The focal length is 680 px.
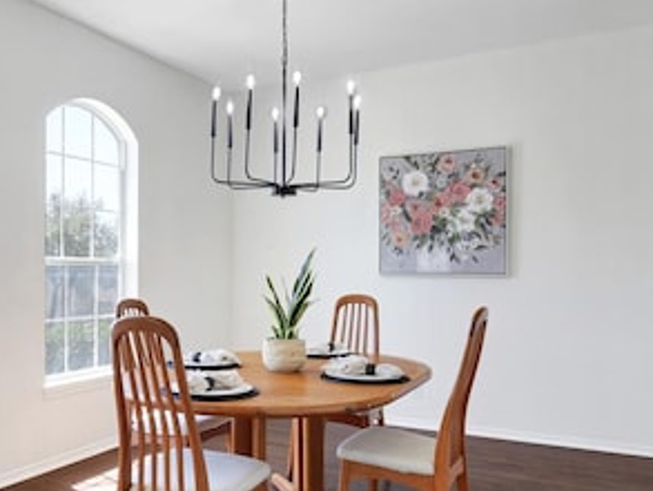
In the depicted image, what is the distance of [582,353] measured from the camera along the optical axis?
15.7ft

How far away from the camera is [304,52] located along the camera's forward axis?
15.7 ft

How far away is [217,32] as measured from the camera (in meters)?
4.31

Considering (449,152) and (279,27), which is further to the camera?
(449,152)

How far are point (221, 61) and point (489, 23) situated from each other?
1.81 meters

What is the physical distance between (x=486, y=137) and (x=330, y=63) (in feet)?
3.99

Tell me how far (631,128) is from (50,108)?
361 centimetres

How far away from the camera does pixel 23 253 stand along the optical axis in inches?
139

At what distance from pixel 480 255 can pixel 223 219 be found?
204 cm

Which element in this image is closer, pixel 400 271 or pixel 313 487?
pixel 313 487

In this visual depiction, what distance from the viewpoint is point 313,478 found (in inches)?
128

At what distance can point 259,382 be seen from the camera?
2.74m

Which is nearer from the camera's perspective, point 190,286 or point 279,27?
point 279,27

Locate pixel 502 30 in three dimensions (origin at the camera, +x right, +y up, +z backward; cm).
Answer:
(106, 135, -458)

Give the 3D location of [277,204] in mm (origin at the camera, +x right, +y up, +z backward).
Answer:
(-434, 335, -5597)

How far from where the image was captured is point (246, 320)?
5.70 metres

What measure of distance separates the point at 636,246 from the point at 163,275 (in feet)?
10.1

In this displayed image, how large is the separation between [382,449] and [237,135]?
3633 millimetres

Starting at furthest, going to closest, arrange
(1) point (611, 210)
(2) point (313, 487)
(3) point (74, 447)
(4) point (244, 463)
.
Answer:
(1) point (611, 210), (3) point (74, 447), (2) point (313, 487), (4) point (244, 463)

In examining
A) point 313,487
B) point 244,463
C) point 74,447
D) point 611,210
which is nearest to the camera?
point 244,463

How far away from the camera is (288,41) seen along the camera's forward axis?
451 cm

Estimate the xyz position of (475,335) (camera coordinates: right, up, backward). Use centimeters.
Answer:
(54, -34, -269)

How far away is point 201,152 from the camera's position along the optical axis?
534 cm
